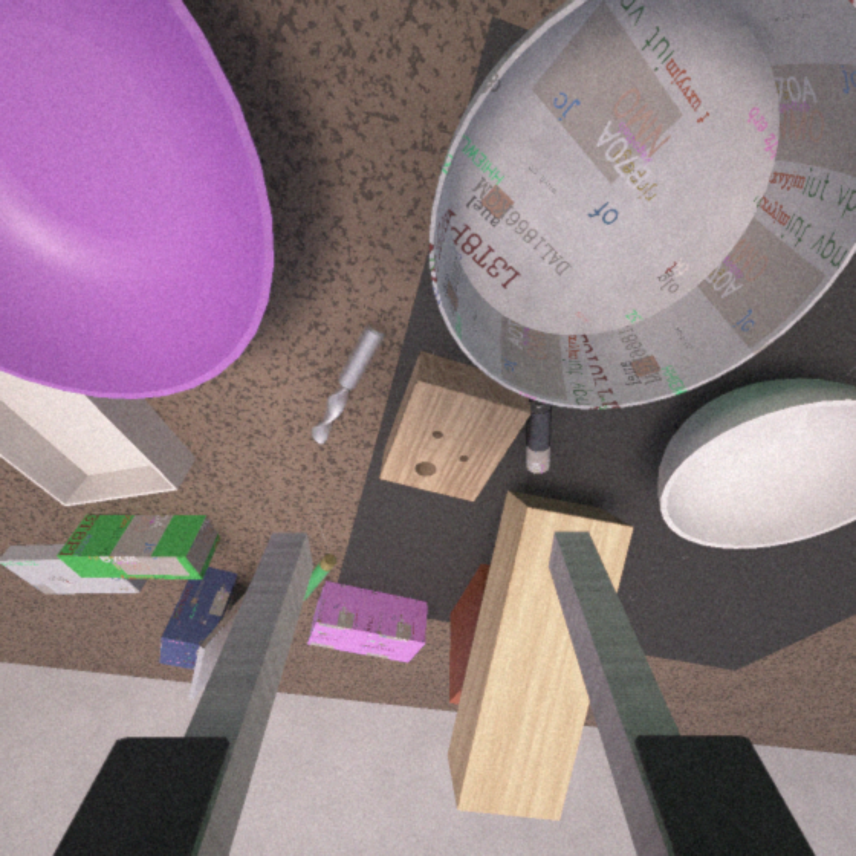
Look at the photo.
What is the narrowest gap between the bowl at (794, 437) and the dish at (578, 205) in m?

0.04 m

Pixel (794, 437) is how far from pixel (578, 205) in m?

0.20 m

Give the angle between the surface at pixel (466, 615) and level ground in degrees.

90 degrees

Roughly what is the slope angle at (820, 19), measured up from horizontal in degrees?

86 degrees

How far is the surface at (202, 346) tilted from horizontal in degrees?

61 degrees

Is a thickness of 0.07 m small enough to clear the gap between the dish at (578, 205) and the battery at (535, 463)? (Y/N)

N

